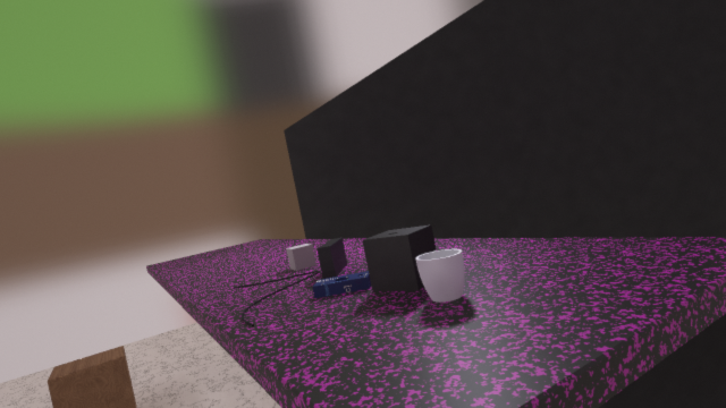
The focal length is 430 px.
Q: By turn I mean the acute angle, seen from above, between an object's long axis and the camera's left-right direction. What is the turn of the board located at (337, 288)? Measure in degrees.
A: 6°
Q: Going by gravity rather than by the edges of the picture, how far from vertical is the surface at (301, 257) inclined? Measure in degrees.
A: 1°
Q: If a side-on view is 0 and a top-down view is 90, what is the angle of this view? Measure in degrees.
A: 2°
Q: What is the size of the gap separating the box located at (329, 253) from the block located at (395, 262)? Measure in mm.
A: 140 mm
